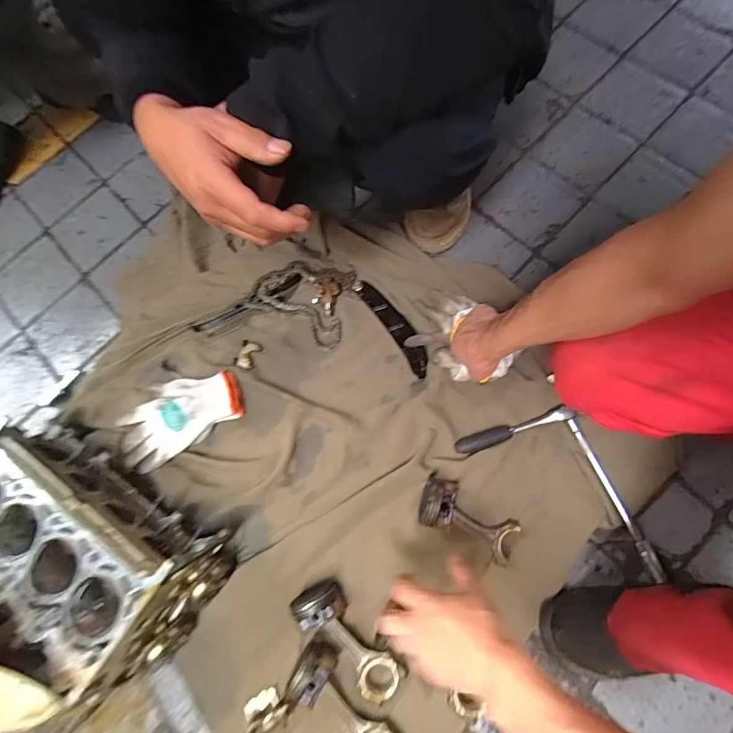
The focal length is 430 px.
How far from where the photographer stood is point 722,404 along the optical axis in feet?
1.349

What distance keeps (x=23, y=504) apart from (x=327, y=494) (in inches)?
15.34

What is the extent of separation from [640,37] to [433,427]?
0.798 m

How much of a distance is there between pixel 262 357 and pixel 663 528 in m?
0.669

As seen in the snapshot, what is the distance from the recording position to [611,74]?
2.484 feet

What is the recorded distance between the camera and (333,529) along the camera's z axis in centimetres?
66.6

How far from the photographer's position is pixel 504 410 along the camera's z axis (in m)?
0.681

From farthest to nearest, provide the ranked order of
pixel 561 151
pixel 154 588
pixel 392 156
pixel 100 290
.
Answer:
1. pixel 100 290
2. pixel 561 151
3. pixel 154 588
4. pixel 392 156

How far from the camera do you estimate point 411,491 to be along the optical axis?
2.163ft

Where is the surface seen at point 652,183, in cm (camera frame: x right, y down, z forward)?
(48.7, -31.1, 70.9)

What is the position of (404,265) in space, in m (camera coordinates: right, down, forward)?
(0.066, -0.175, 0.743)

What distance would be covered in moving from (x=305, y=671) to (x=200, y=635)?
0.178 m

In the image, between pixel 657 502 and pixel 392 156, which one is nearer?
pixel 392 156

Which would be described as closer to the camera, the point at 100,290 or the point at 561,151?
the point at 561,151

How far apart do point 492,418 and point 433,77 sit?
0.484m

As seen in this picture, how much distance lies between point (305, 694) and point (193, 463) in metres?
0.361

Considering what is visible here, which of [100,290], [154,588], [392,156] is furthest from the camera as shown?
[100,290]

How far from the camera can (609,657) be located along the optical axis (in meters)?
0.538

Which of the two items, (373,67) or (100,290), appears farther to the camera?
(100,290)

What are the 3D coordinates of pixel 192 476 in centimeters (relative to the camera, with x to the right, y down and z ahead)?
(-27.3, 17.4, 70.4)

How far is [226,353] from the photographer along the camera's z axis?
2.550ft

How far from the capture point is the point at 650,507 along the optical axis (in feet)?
1.988

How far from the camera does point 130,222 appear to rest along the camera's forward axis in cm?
85.9
